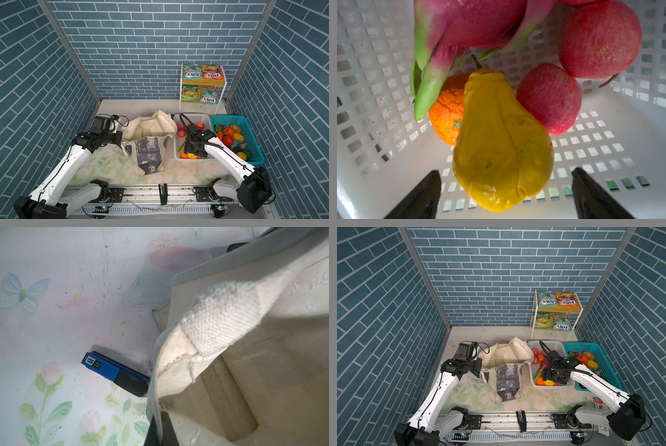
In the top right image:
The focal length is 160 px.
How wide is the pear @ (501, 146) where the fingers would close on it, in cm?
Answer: Probably around 5.8 centimeters.
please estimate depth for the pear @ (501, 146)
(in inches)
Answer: Approximately 3.5 inches.
